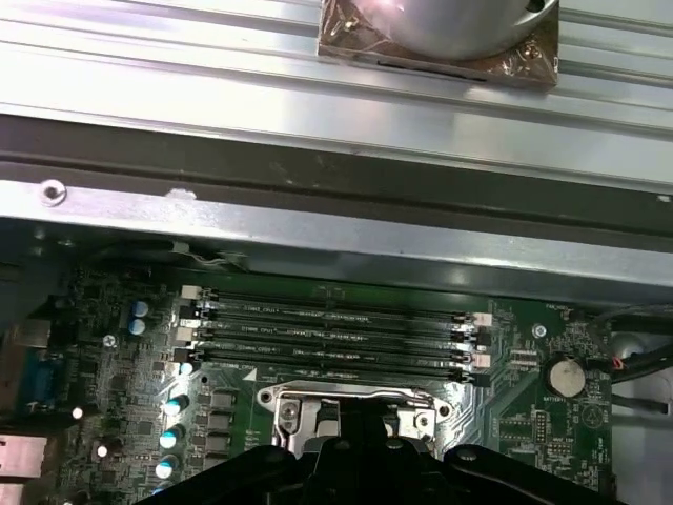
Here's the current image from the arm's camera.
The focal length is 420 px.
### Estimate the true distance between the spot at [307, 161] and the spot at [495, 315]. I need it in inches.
7.4 in

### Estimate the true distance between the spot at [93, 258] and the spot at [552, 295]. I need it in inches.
8.8 in

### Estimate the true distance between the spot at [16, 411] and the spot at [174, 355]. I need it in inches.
2.9 in

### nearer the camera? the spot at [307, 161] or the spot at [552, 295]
the spot at [307, 161]

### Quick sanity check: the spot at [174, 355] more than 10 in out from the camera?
no

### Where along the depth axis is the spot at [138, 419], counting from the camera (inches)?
8.2 in

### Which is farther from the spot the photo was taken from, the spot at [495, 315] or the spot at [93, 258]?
the spot at [495, 315]

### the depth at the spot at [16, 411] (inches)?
7.6 in

